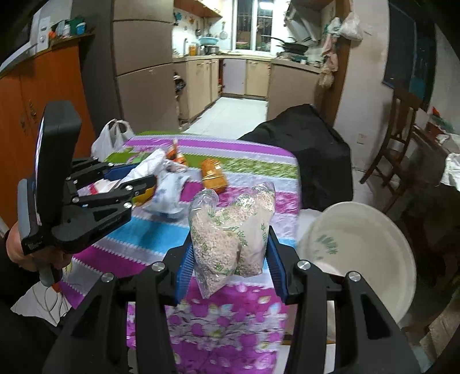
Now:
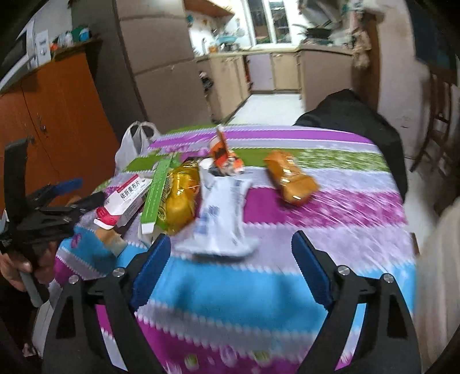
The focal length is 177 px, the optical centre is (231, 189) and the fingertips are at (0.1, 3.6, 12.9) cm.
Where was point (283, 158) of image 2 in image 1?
[212, 164]
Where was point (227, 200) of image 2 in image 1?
[171, 187]
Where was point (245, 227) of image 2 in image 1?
[179, 203]
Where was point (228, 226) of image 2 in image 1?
[170, 200]
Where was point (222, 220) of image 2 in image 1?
[167, 196]
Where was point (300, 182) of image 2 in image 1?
[215, 180]
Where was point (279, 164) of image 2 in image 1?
[206, 168]
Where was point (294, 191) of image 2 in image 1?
[210, 185]
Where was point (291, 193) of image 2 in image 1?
[208, 186]
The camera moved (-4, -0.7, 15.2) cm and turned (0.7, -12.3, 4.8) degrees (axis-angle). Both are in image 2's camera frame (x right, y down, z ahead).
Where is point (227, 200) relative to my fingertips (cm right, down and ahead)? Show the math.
Match in image 1: (171, 187)
Lens distortion: too large to triangulate
Estimated depth ≈ 18.9 cm
Right of the camera = (x - centre x) · depth / focal length = (227 - 231) · 18.9 / 177 = -0.4 cm
Down from the camera = (y - centre y) · depth / focal length = (200 - 189) · 18.9 / 177 = 1.2 cm
From the fingertips = (right, down, depth) - fingertips = (-0.4, 1.2, 18.9) - (0.1, 3.6, 12.9) = (-0.5, -2.4, 6.0) cm
Is that point where the fingertips would close? no
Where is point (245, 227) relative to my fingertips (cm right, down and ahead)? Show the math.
Match in image 1: (179, 203)
Lens distortion: too large to triangulate
Estimated depth ≈ 20.5 cm
Right of the camera = (x - centre x) · depth / focal length = (245 - 231) · 20.5 / 177 = 1.6 cm
Down from the camera = (y - centre y) · depth / focal length = (227 - 189) · 20.5 / 177 = 4.4 cm
From the fingertips = (right, down, depth) - fingertips = (1.6, 4.4, 20.5) - (0.1, 3.6, 12.9) = (1.5, 0.8, 7.6) cm
Is that point where the fingertips would close? no
